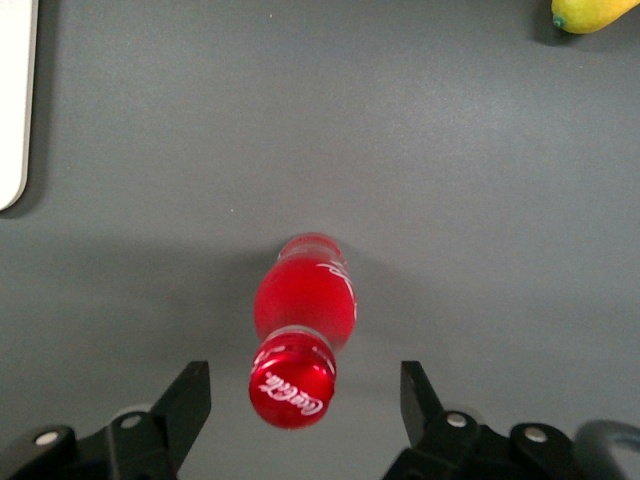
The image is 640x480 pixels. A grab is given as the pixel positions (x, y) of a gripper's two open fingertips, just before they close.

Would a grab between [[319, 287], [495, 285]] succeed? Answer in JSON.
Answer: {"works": false, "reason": "finger_hits_object"}

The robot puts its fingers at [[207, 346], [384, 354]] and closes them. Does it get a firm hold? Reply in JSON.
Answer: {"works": true}

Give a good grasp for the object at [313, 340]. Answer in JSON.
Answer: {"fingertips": [[230, 342], [360, 357]]}

